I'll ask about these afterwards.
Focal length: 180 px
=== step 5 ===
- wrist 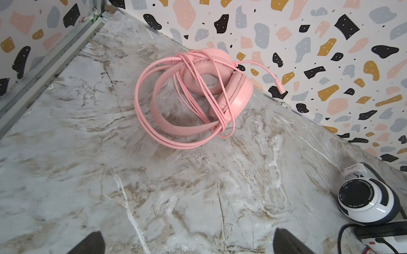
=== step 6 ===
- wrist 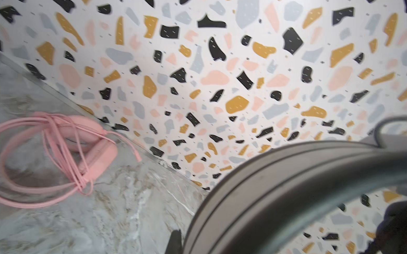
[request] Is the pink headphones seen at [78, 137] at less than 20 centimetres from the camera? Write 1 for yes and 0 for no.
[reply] 0
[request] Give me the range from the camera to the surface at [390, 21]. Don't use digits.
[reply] Forty-three centimetres
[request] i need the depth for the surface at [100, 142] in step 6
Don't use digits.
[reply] Thirty-eight centimetres
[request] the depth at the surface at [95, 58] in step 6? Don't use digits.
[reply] Forty-three centimetres
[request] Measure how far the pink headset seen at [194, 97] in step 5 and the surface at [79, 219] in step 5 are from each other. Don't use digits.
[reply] Thirty centimetres
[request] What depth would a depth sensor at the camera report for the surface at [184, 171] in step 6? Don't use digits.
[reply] Seventy-one centimetres
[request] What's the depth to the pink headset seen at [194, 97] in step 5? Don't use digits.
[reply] Forty-one centimetres
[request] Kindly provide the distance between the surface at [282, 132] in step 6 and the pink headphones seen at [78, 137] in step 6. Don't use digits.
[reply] Fifty-eight centimetres
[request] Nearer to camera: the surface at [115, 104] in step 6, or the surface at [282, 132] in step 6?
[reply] The surface at [115, 104] in step 6
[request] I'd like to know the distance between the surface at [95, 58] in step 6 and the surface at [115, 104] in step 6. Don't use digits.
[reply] Thirteen centimetres
